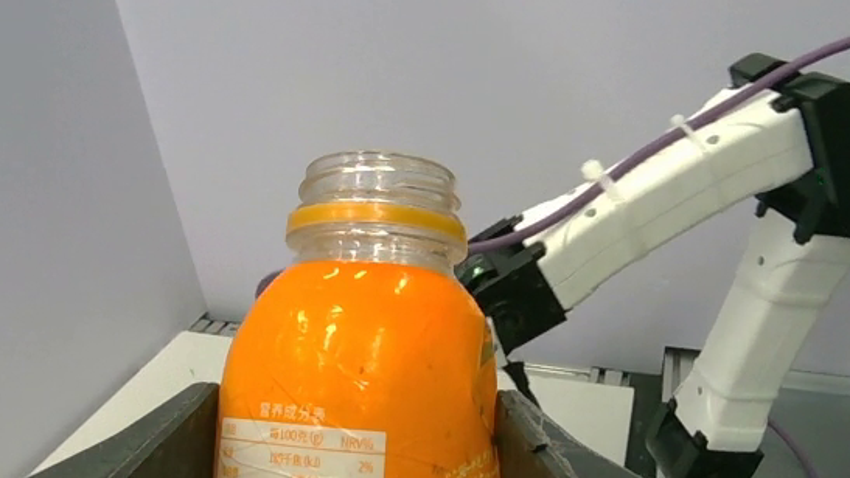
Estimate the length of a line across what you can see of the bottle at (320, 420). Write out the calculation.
Real size ≈ 5.3 cm
Edge pixels: (217, 419), (494, 422)
Size in pixels = √((494 − 217)² + (422 − 419)²) = 277 px
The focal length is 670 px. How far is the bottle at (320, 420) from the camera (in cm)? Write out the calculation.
Distance from the camera = focal length × real size ÷ size in pixels = 670 × 5.3 ÷ 277 = 12.8 cm
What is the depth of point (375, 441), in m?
0.11
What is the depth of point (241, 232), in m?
1.05
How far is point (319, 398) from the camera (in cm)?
11.6
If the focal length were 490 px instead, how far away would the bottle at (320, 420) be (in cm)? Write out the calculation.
Distance from the camera = focal length × real size ÷ size in pixels = 490 × 5.3 ÷ 277 = 9.4 cm
